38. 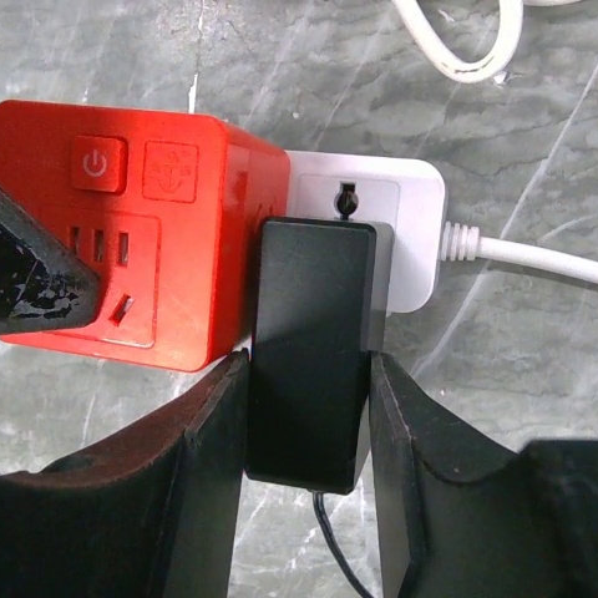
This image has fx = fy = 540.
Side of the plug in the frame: left.
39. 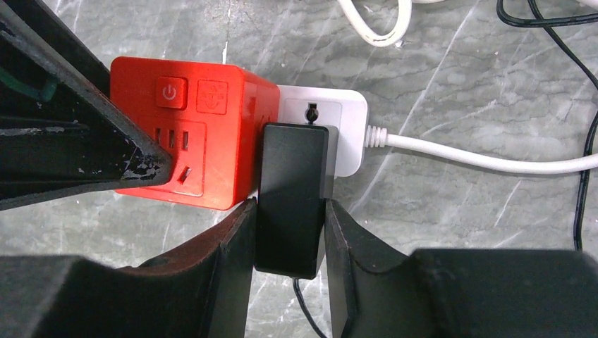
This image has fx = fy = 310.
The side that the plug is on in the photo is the left.
